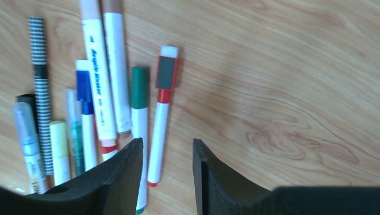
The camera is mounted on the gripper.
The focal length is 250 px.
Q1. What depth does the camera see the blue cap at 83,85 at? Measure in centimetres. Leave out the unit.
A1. 18.1

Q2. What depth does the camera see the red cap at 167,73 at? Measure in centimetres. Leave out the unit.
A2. 17.5

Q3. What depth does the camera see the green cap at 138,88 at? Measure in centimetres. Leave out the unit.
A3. 18.0

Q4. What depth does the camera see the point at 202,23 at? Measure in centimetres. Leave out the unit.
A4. 17.3

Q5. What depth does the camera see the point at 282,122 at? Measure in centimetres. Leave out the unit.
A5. 18.4

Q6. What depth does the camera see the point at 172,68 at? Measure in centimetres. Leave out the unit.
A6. 17.4

